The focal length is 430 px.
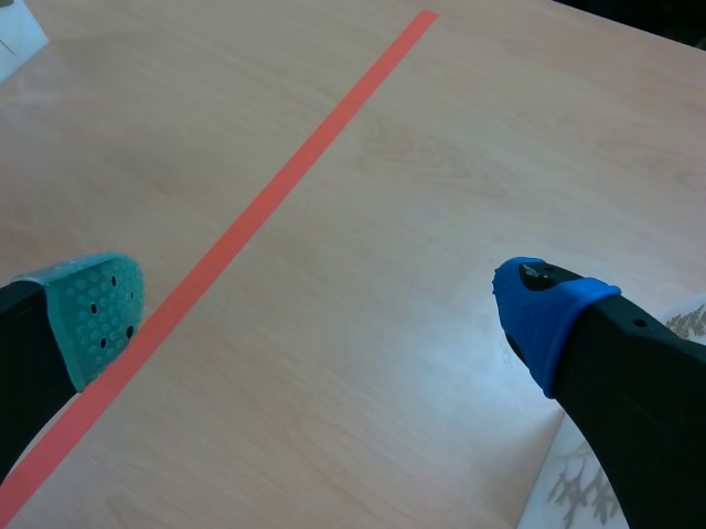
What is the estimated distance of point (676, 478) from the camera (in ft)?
0.205

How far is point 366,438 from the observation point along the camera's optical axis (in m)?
0.276

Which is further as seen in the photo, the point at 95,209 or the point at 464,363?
the point at 95,209

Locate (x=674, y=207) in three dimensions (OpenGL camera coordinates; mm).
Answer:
(272, 47, -367)

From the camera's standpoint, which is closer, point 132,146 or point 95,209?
point 95,209

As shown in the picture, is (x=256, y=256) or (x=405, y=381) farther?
(x=256, y=256)

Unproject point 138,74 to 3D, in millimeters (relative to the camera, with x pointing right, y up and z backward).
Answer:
(-217, 185, -419)

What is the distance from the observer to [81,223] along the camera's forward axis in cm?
33.9

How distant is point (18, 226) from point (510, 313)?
0.387 metres

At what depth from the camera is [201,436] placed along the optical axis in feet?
0.889

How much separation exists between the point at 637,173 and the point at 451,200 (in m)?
0.176

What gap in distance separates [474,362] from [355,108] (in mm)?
254

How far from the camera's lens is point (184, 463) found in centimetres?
26.4

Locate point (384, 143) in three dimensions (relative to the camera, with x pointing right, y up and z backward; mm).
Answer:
(22, 107, -388)

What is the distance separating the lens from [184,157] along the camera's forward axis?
373 millimetres

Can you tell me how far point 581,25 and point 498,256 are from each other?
328mm

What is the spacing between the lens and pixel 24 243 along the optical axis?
1.082 ft

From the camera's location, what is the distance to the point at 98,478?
0.258 m

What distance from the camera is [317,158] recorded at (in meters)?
0.378

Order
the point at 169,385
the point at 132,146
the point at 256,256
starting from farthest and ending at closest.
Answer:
the point at 132,146 → the point at 256,256 → the point at 169,385

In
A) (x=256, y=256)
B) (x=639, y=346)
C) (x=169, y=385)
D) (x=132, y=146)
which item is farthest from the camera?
(x=132, y=146)

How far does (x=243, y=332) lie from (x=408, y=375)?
11.9cm

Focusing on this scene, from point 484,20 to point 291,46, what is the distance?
0.218 m
